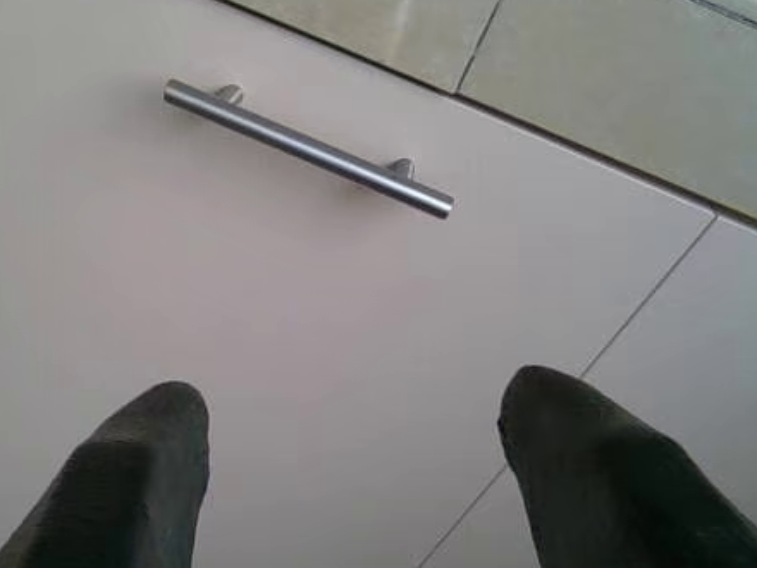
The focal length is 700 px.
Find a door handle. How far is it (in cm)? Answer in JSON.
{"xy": [307, 148], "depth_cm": 33.5}
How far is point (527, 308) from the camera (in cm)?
39.1
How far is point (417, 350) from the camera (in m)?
0.42
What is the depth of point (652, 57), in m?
0.30
